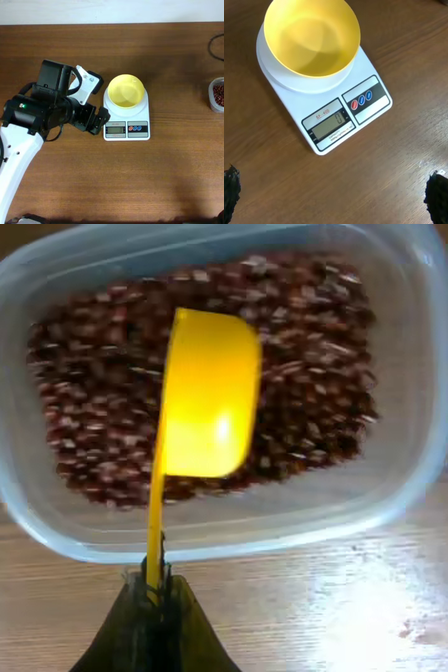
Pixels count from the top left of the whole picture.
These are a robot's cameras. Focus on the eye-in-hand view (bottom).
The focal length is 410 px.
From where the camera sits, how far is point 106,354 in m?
0.157

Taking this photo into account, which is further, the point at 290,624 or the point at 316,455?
the point at 290,624

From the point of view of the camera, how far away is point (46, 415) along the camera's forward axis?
6.31 inches

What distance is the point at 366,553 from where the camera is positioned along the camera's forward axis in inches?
9.19

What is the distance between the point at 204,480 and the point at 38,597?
0.140 meters

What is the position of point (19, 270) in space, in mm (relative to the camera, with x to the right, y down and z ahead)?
(-66, -58, 122)

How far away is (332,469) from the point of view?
0.578 ft

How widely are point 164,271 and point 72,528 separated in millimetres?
104

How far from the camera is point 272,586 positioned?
23.5 cm

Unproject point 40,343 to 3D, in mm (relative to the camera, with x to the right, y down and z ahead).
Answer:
(-72, -41, 151)

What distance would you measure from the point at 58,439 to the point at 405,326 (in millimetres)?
137

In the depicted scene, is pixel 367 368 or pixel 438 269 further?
pixel 367 368

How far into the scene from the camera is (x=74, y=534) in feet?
0.482

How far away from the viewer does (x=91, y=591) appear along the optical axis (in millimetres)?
230

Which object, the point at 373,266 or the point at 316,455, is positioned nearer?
the point at 373,266

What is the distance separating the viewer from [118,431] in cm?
16.5

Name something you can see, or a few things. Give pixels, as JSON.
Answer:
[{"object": "clear container", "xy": [6, 487]}, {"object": "bright yellow scoop", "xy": [207, 392]}]
